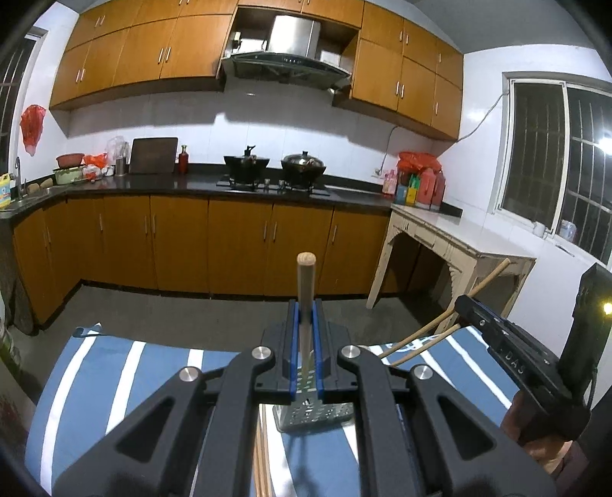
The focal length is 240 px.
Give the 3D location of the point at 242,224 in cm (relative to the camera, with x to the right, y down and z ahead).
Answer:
(-37.7, -14.9, 137.1)

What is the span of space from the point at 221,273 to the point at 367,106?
161.6cm

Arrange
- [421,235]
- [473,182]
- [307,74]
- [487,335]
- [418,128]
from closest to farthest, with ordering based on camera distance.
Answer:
1. [487,335]
2. [421,235]
3. [307,74]
4. [473,182]
5. [418,128]

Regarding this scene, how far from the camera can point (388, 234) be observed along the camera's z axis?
1.54 m

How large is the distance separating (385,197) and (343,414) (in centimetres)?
191.1

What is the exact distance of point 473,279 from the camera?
0.85m

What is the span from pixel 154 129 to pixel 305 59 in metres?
1.29

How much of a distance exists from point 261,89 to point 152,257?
1.49 meters

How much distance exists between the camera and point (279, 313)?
1.55 metres

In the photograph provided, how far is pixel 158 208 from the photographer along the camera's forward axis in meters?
1.20

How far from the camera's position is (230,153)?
1.68 metres

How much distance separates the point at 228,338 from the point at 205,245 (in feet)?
1.91

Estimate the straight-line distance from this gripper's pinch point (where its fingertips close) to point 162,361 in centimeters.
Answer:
40.6

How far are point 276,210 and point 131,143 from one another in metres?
1.45

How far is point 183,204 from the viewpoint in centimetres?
123.0

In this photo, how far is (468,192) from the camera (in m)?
1.62

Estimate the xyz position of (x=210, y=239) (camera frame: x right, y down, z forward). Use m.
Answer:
(-0.581, -0.063, 1.362)

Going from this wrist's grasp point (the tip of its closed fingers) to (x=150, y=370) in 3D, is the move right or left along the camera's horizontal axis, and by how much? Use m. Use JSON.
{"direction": "left", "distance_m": 0.293}

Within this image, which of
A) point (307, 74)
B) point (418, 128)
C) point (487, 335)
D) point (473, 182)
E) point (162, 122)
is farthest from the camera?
point (418, 128)

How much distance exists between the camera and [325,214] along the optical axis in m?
1.46

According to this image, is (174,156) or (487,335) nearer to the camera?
(487,335)

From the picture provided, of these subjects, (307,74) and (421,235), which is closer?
(421,235)

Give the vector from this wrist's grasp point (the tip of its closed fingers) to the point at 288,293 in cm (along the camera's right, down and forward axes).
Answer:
(-11.9, 27.8, 153.6)

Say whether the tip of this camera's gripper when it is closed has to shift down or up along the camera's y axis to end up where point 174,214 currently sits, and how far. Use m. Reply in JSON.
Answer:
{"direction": "up", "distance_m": 0.245}

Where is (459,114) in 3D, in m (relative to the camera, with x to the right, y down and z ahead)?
(1.423, -1.241, 1.552)

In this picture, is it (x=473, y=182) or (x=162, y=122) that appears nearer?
(x=162, y=122)

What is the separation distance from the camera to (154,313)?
1.27 m
